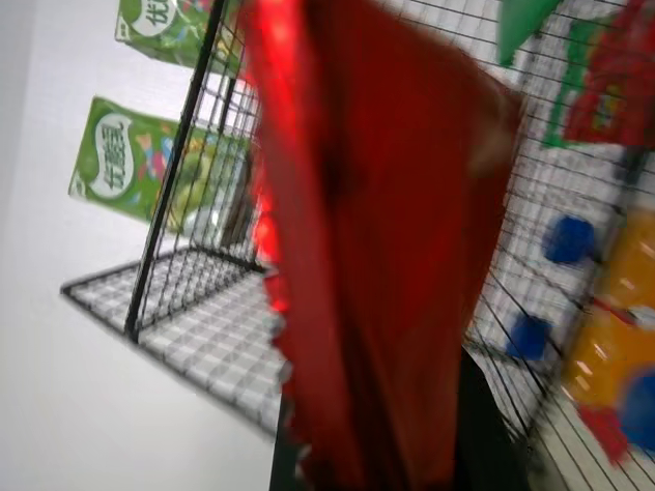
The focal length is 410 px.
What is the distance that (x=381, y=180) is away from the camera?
0.047m

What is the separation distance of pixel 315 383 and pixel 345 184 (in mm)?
23

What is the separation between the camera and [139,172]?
27.2cm

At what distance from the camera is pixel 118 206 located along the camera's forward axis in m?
0.273

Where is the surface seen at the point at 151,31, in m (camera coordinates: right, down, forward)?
(-0.120, -0.147, 0.278)

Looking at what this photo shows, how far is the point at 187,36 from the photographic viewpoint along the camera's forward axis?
0.909ft

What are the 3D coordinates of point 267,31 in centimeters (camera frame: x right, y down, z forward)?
(-0.6, -2.0, 3.8)

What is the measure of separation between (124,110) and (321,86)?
28.0cm

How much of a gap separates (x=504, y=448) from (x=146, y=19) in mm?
320

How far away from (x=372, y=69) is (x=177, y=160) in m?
0.149

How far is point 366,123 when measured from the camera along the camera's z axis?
0.044m

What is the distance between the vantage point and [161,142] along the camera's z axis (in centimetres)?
27.2

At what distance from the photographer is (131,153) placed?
273 millimetres

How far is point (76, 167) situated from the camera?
0.899 feet

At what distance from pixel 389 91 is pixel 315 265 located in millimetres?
21

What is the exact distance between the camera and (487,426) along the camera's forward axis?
64mm

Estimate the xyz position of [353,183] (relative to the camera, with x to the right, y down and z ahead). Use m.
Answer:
(0.003, -0.007, 0.044)
